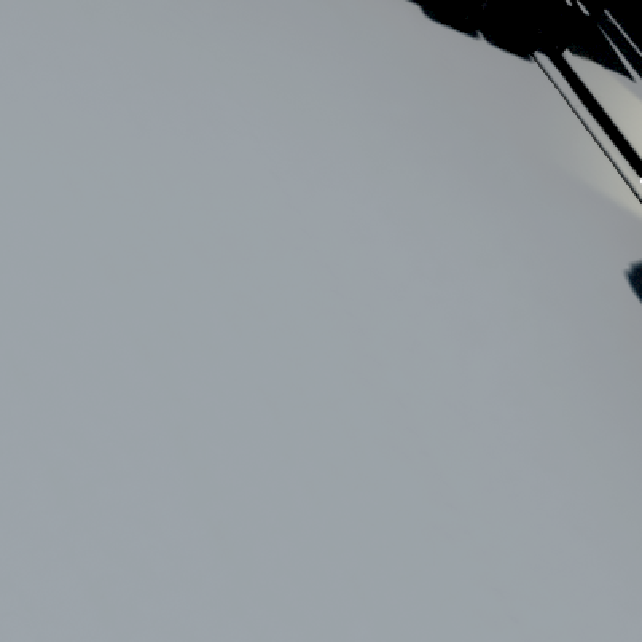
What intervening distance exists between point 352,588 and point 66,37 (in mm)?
4759

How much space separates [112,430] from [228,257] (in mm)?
1553

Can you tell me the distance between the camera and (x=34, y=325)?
126 inches

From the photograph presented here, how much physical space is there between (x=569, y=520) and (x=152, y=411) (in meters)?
3.37

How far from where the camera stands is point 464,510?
11.9ft

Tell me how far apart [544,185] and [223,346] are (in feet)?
17.2

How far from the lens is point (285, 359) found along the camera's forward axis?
3.74 m

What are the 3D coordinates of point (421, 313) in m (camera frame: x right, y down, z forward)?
(0.92, -0.07, 4.53)

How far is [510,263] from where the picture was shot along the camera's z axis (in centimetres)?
549

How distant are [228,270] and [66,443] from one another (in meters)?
1.63

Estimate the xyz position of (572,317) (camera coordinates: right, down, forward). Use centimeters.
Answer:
(284, -3, 546)

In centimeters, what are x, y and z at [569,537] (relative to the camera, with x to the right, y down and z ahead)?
(204, 178, 388)

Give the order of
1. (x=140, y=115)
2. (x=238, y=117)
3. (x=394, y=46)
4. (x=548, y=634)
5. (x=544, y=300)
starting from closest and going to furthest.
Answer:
(x=548, y=634) < (x=140, y=115) < (x=238, y=117) < (x=544, y=300) < (x=394, y=46)

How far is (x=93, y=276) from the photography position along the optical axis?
3.51 metres

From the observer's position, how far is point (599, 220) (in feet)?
22.7

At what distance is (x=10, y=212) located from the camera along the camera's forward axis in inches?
139

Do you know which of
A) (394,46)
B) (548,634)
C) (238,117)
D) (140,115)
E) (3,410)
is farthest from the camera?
(394,46)

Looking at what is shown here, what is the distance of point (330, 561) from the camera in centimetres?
310

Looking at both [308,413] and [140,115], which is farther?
[140,115]

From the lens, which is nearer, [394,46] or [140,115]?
[140,115]

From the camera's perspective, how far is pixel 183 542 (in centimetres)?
287

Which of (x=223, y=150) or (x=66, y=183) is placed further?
(x=223, y=150)

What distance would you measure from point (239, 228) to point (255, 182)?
573 mm
